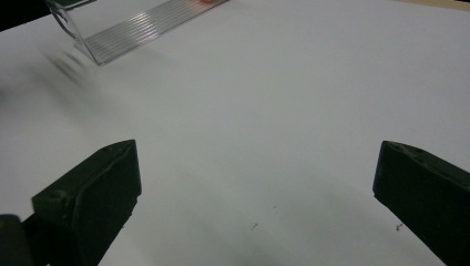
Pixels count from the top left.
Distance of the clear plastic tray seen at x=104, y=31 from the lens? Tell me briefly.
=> The distance from the camera to the clear plastic tray seen at x=104, y=31 is 366 millimetres.
